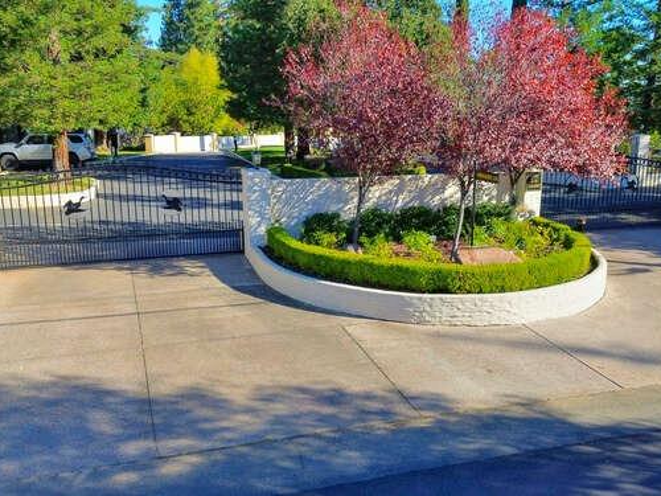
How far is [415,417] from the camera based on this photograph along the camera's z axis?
5.56 metres

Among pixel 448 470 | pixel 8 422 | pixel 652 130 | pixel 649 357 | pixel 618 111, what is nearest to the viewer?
pixel 448 470

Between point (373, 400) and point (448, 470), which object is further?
point (373, 400)

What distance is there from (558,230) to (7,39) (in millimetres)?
17011

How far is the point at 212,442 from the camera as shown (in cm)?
518

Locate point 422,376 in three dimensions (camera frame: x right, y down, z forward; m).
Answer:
(0.95, 1.33, 6.39)

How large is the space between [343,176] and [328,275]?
4.28 metres

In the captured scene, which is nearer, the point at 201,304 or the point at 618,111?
the point at 201,304

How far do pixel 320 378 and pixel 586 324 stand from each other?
3.75 meters

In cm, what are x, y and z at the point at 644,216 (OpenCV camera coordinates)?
(768, -78, 1491)

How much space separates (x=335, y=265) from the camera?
8.74 metres

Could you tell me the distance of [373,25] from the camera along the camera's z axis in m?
11.0

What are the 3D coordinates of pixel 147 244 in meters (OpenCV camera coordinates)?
(-3.67, -0.08, 12.60)

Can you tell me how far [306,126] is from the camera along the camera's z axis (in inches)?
396

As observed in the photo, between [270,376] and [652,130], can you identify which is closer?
[270,376]

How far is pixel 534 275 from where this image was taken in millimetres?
8210

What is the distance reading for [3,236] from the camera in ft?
41.3

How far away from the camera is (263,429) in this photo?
5.39m

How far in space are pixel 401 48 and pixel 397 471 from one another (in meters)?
7.22

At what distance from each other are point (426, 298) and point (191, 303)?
134 inches

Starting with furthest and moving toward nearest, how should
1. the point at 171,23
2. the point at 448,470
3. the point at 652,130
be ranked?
the point at 171,23
the point at 652,130
the point at 448,470

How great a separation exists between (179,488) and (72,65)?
19287mm

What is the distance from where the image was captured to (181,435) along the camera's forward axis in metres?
5.30
